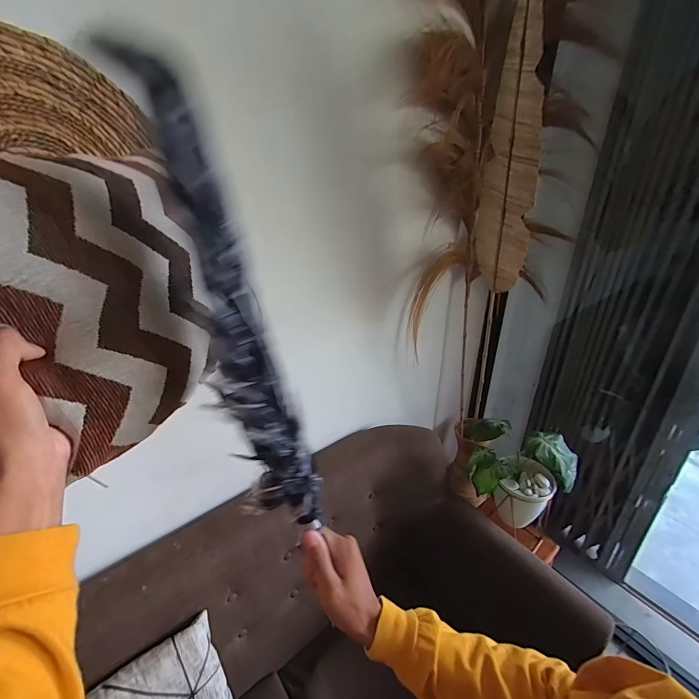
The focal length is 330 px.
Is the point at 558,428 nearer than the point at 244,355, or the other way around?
the point at 244,355

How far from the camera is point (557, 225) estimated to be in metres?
1.148

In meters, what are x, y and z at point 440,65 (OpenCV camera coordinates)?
(0.188, -0.590, 0.687)

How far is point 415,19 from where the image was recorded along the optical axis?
712 millimetres

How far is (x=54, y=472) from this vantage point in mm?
252

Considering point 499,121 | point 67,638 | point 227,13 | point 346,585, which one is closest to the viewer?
point 67,638

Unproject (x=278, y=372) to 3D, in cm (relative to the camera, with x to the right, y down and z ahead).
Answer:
(-22.8, 7.4, 105.8)

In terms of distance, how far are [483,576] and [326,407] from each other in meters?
0.676

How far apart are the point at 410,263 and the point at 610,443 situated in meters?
1.052

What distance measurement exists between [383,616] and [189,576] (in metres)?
0.597

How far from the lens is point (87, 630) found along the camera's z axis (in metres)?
0.606

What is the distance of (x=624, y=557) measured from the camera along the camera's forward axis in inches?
53.45

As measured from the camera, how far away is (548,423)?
1395 mm

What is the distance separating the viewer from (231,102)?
2.249 ft

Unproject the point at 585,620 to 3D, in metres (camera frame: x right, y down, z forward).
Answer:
(0.569, 0.654, 0.798)

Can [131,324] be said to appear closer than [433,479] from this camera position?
Yes

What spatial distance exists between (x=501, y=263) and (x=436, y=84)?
41.7 cm

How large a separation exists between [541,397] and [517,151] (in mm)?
1045

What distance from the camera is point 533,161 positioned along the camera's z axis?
640 millimetres

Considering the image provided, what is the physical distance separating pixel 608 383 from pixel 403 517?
0.978m

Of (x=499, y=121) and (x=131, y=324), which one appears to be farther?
(x=499, y=121)

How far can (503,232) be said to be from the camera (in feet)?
2.559

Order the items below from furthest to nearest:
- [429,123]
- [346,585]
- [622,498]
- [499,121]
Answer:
[622,498] → [429,123] → [499,121] → [346,585]
